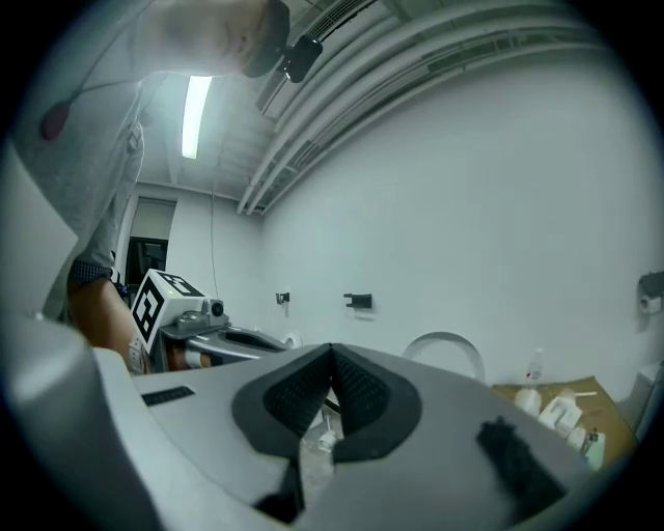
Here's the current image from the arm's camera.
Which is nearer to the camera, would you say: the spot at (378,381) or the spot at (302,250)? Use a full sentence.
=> Between the spot at (378,381) and the spot at (302,250), the one that comes first in depth is the spot at (378,381).
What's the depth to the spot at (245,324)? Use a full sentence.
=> From where the picture was taken, the spot at (245,324) is about 7.1 feet away.
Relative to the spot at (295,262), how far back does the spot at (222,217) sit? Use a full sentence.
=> Seen from the camera, the spot at (222,217) lies further off than the spot at (295,262) by about 1.7 feet.
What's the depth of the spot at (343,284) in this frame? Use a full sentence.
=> In camera coordinates, the spot at (343,284) has a depth of 3.7 feet.
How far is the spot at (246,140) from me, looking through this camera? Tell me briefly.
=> The scene depth at the spot at (246,140) is 4.5 feet.
